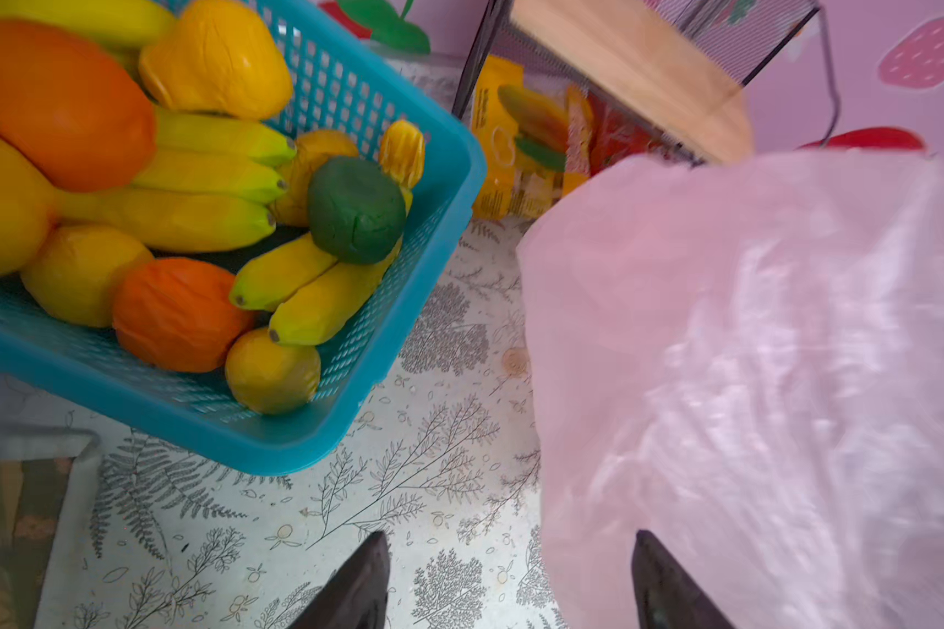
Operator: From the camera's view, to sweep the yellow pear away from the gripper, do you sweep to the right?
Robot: no
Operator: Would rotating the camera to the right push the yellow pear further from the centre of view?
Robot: yes
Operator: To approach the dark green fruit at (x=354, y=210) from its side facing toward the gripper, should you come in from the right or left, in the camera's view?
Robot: right
